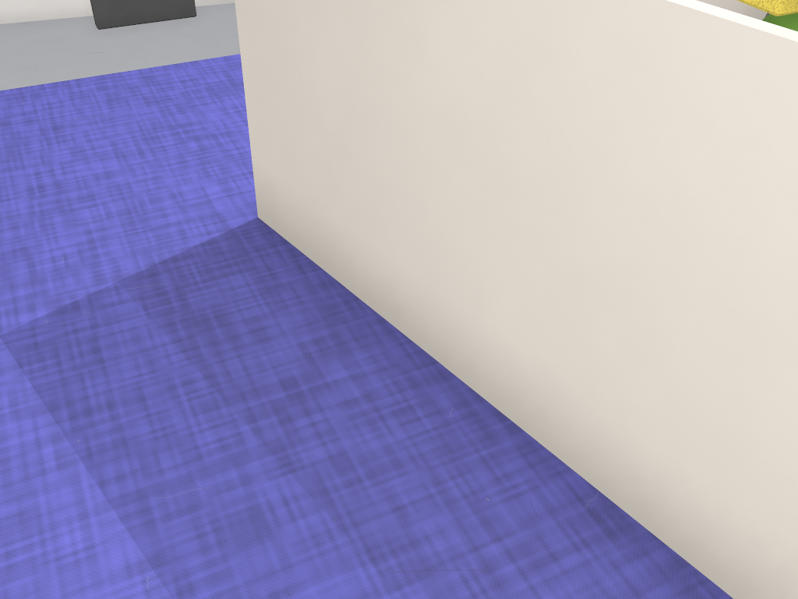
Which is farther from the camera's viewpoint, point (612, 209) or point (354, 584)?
point (354, 584)

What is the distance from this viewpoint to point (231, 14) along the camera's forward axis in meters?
2.511

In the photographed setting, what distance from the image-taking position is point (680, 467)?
0.249m

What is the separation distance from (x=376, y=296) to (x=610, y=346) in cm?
13.2

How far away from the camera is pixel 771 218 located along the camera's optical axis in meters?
0.192

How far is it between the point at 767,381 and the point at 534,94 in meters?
0.104

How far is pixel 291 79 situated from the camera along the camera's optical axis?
0.340m

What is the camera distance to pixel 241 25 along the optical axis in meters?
0.355

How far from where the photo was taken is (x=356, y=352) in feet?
1.119

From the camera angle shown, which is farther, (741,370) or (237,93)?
(237,93)

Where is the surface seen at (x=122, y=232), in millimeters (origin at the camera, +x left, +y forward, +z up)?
(143, 409, 35)

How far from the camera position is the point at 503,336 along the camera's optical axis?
295 mm

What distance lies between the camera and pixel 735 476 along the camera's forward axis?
0.233 meters

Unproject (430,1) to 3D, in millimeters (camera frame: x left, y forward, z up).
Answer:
(-10, 254, 96)

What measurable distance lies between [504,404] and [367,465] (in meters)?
0.060

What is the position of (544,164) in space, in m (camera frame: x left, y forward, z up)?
(-0.045, 0.244, 0.041)

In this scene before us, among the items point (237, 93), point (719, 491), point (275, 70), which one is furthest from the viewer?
point (237, 93)

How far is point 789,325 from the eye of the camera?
199mm

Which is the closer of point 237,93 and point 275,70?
point 275,70

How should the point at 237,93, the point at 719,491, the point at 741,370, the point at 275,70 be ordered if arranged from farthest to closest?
the point at 237,93 > the point at 275,70 > the point at 719,491 > the point at 741,370

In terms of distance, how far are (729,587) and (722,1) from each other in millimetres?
503

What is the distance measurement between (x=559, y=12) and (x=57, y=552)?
23.1cm

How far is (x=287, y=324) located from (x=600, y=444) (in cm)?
15.0
